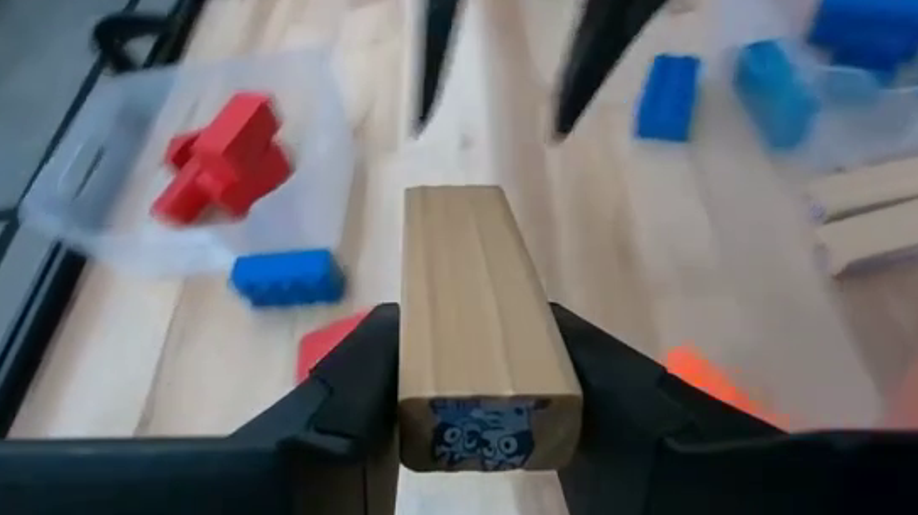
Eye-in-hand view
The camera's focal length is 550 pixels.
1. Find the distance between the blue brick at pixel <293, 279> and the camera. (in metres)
0.33 metres.
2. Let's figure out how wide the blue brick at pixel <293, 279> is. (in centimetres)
4 centimetres.
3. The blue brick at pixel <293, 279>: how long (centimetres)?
7 centimetres.
